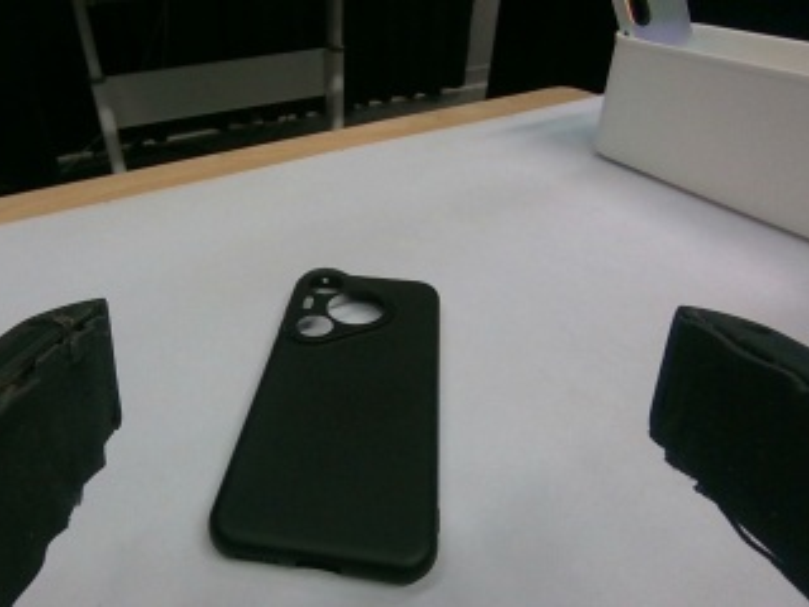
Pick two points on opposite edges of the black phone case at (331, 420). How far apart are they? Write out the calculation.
Real size: about 7.5 cm
Edge pixels: (251, 407), (435, 437)
Apparent size = sqrt((435 - 251)^2 + (437 - 407)^2) = 186 px
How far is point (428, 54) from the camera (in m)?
2.52
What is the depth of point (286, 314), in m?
0.28
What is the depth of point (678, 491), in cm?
20.5
